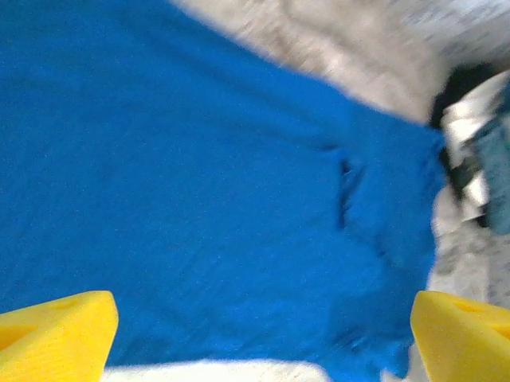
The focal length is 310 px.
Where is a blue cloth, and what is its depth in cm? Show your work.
Location: (195, 179)
Endpoints: (203, 358), (225, 38)
Size in pixels = sqrt((225 - 203)**2 + (358 - 38)**2) = 321 px
Actual size ~ 31.9 cm
Distance from the camera = focal length * actual size / size in pixels = 310 * 31.9 / 321 = 30.8 cm
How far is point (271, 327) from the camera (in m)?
0.33
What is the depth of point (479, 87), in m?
0.57
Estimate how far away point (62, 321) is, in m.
0.07
